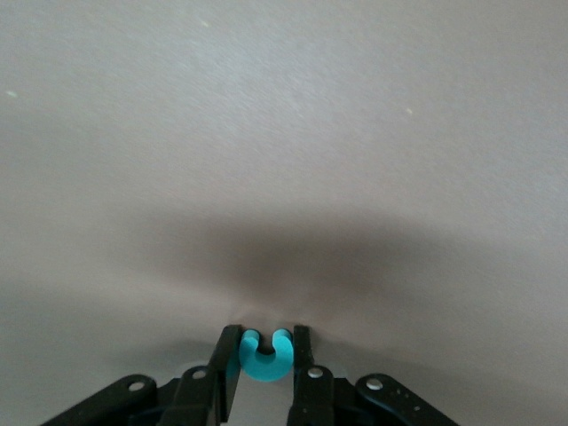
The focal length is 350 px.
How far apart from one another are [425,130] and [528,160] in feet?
0.15

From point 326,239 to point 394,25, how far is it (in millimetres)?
92

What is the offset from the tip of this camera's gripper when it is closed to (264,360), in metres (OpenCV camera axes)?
(0.000, 0.000, -0.016)

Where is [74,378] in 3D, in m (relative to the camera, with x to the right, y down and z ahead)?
(-0.102, 0.078, 0.164)

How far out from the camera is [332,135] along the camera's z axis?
0.14 metres

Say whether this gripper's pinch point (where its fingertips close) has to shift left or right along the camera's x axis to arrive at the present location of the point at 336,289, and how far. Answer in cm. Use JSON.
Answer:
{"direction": "right", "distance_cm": 3.3}

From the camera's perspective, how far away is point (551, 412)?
0.528 feet

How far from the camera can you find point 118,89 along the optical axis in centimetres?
14.3

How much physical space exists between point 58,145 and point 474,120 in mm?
177

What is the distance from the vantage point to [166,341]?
0.16 m

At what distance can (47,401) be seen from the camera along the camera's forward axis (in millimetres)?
166

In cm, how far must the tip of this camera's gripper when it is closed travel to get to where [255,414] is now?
3.3

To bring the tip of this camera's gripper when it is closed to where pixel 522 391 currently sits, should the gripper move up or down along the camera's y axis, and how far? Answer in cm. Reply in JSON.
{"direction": "down", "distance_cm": 2.0}

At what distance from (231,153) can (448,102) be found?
0.09 metres

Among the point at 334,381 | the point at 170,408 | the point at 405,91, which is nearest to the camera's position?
the point at 170,408

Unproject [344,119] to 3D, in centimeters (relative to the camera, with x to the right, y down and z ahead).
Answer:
(2.4, -4.1, 14.3)

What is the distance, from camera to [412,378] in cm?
16.0

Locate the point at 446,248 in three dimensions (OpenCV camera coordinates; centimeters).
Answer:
(7.0, 1.4, 15.0)

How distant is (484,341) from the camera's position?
0.16m

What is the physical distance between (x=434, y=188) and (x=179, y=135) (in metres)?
0.11

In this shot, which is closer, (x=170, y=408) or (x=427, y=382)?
(x=170, y=408)

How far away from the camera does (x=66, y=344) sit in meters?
0.16

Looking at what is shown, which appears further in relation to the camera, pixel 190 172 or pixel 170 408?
pixel 190 172

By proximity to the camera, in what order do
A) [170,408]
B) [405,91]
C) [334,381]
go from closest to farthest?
[170,408]
[334,381]
[405,91]

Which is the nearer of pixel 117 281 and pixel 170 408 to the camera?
pixel 170 408

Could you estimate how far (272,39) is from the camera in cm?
13.9

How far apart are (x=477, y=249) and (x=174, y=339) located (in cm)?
14.3
